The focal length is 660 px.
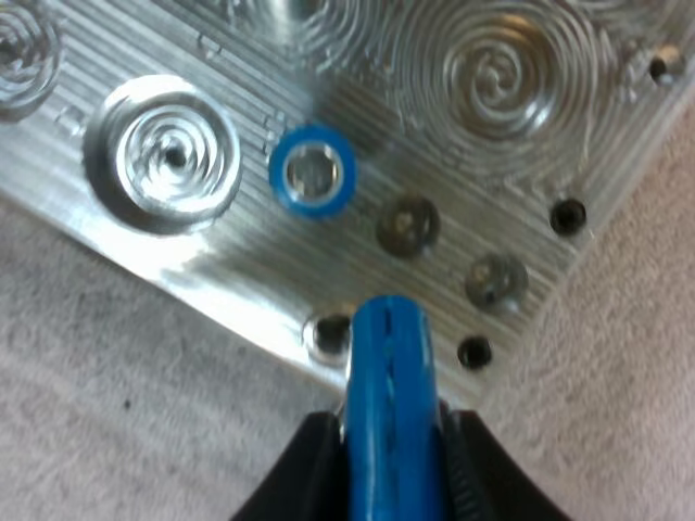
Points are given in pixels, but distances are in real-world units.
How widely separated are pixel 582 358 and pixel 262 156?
155 mm

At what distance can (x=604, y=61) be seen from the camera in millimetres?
183

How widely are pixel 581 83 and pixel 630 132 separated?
0.02 meters

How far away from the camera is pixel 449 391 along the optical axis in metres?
0.20

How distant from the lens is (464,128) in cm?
18.3

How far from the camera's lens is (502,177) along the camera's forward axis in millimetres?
186

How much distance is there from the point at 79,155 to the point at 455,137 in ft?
0.33

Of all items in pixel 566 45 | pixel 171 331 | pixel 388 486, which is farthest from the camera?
pixel 171 331

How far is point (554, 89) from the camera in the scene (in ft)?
0.60

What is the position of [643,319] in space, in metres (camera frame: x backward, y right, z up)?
(-0.260, 0.112, -0.019)

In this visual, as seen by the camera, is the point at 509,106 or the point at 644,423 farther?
the point at 644,423

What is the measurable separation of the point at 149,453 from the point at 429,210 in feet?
0.48

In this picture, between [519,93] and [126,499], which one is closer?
[519,93]

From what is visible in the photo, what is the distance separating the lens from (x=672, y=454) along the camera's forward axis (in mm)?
273

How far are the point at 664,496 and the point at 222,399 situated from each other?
0.19 metres

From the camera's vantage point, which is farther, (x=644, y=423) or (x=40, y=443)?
(x=644, y=423)

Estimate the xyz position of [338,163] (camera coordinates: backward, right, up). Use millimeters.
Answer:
(-179, -5, 29)

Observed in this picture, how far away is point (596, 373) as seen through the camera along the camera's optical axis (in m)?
0.26

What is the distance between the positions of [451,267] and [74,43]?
0.12 meters

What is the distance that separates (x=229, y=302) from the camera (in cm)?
18.7

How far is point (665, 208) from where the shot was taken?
9.91 inches

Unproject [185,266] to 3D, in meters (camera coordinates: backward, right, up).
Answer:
(-0.184, -0.047, 0.001)

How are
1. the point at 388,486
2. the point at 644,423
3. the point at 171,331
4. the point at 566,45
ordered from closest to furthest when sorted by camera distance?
the point at 388,486
the point at 566,45
the point at 171,331
the point at 644,423
